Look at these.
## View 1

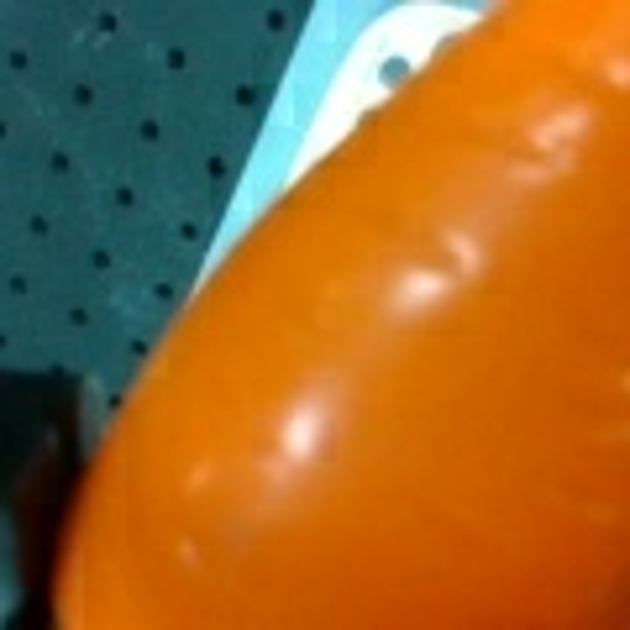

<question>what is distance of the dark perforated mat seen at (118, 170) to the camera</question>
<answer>29 centimeters</answer>
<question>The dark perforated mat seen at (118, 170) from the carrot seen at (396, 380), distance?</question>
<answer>27 centimeters</answer>
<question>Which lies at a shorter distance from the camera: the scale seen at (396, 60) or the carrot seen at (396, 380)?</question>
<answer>The carrot</answer>
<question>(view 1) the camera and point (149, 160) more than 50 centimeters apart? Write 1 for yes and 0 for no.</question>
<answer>0</answer>
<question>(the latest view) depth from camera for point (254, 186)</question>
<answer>26 centimeters</answer>
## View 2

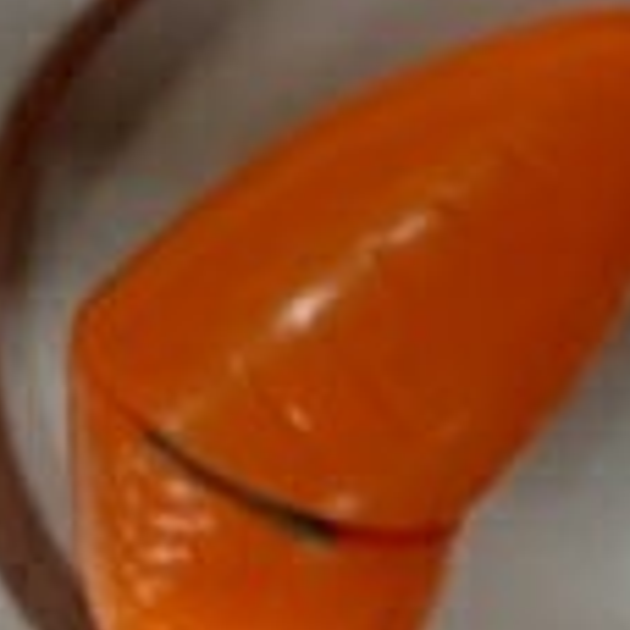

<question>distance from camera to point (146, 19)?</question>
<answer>8 centimeters</answer>
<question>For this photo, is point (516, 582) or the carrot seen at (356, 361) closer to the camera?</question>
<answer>The carrot seen at (356, 361)</answer>
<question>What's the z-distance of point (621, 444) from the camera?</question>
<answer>9 centimeters</answer>
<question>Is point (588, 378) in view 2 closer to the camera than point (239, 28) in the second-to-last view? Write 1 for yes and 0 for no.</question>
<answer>1</answer>
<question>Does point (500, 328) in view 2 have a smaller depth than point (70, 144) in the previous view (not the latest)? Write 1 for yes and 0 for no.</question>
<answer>1</answer>
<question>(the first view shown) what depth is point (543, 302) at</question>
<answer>4 centimeters</answer>
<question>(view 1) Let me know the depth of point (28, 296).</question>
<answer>32 centimeters</answer>
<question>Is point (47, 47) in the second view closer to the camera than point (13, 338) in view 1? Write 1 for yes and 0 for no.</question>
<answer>1</answer>
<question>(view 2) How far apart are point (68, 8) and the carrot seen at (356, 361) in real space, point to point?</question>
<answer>4 centimeters</answer>
